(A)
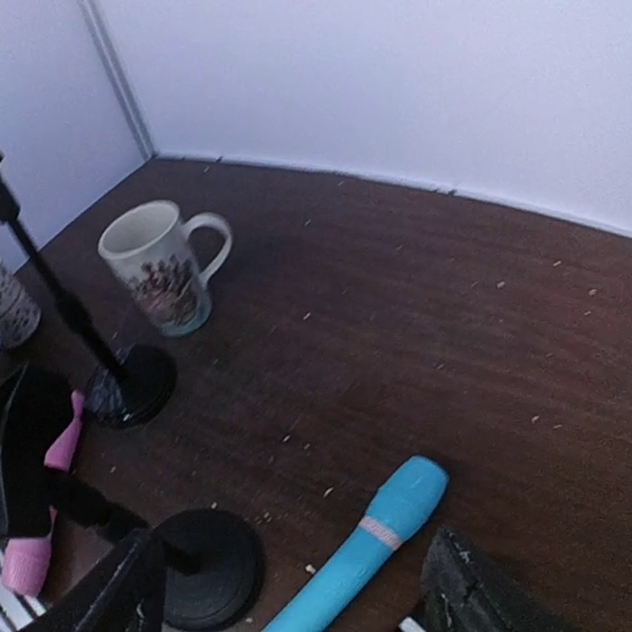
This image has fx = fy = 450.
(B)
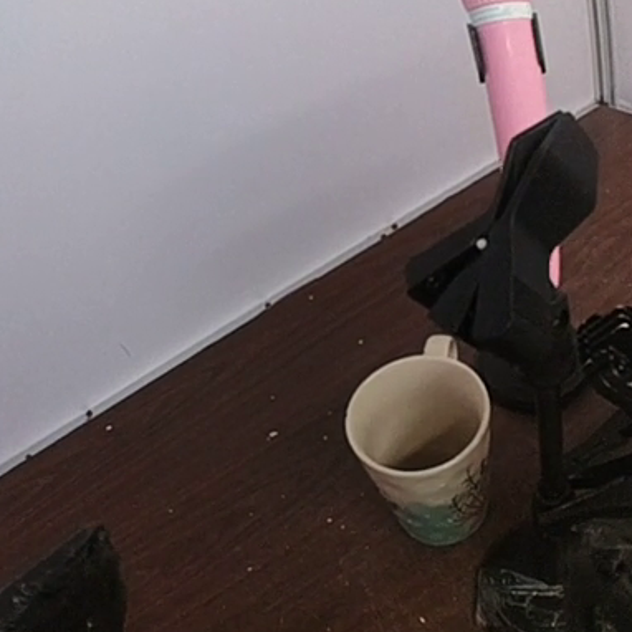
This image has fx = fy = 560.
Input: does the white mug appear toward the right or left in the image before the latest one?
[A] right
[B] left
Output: [B] left
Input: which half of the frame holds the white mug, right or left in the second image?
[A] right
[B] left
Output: [A] right
